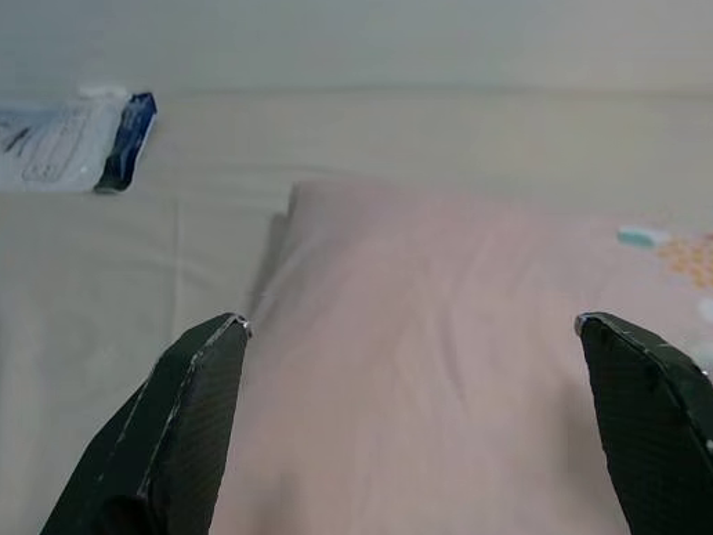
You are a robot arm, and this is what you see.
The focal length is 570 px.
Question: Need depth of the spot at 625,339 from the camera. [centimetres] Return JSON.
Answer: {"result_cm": 9.5}

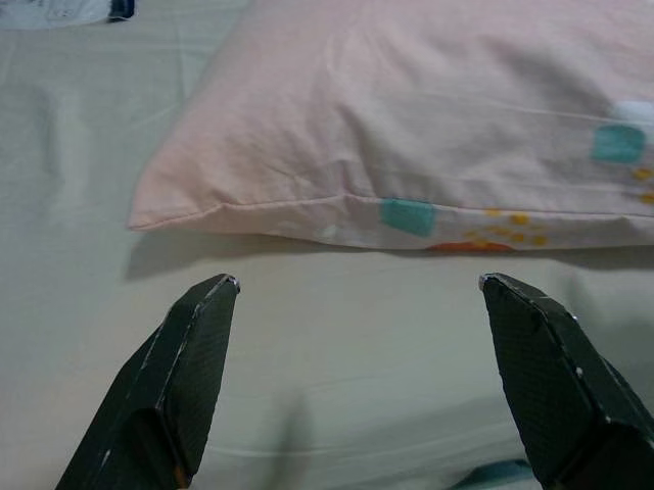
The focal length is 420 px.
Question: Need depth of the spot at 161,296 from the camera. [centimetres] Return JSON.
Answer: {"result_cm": 30.7}

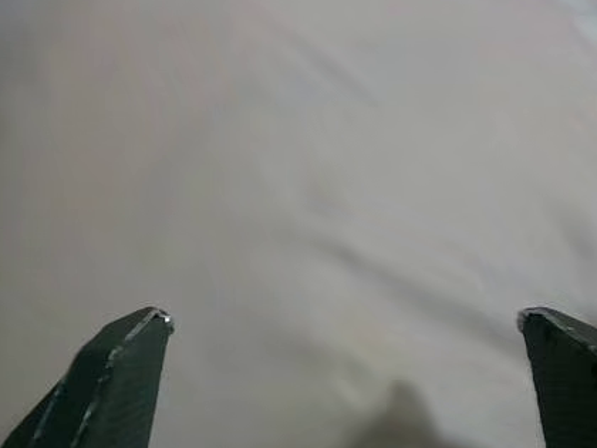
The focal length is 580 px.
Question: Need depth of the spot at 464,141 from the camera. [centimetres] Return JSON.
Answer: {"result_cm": 22.7}

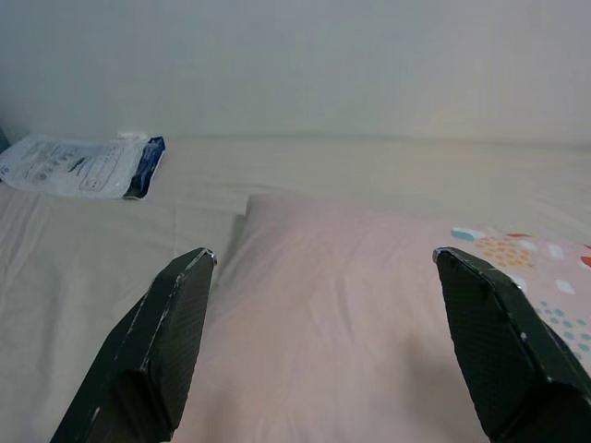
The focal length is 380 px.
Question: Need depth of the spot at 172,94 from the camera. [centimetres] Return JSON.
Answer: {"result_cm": 78.2}

